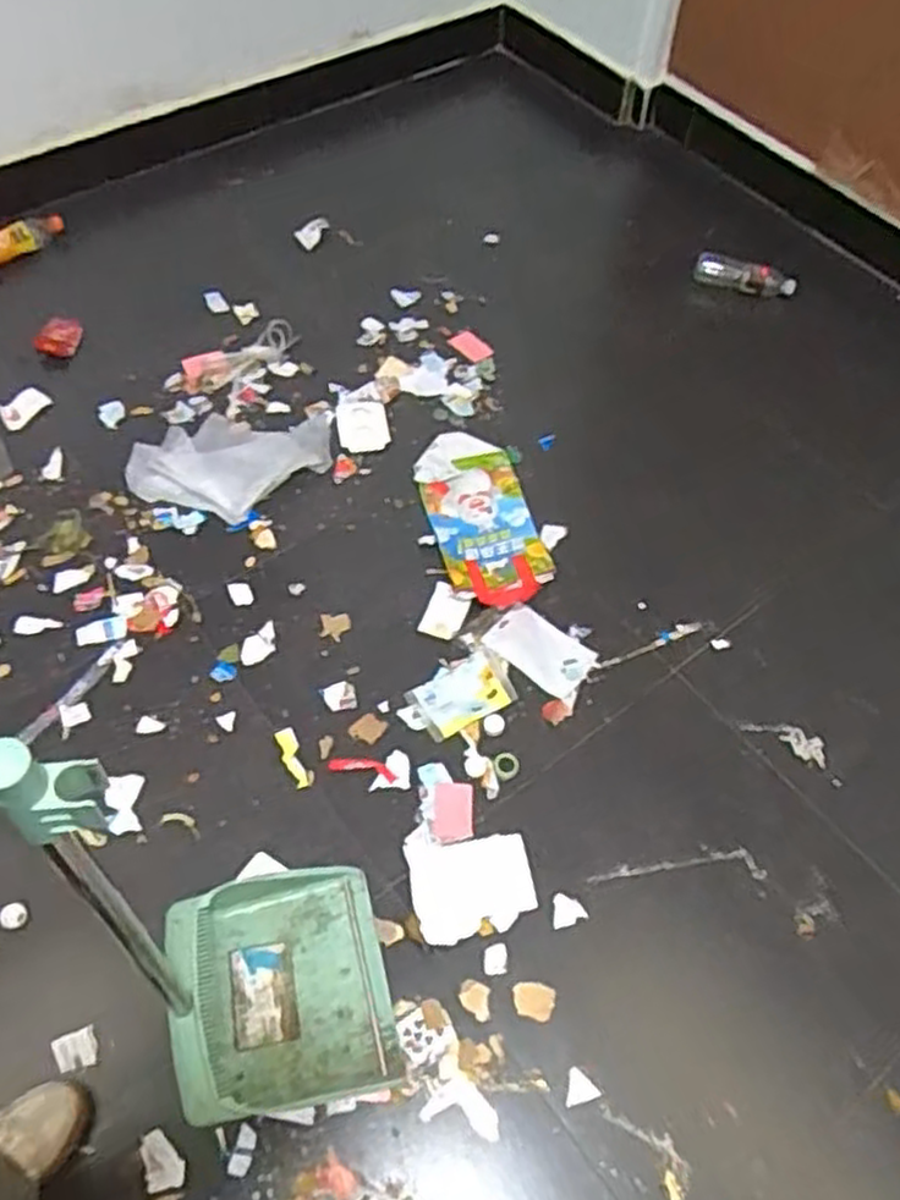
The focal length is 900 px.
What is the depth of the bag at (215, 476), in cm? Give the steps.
Edge pixels: (124, 468), (331, 466)
Real size ≈ 39.2 cm
Apparent size = √((331 - 124)² + (468 - 466)²) = 207 px
Distance from the camera = focal length · real size / apparent size = 900 · 39.2 / 207 = 170.4 cm
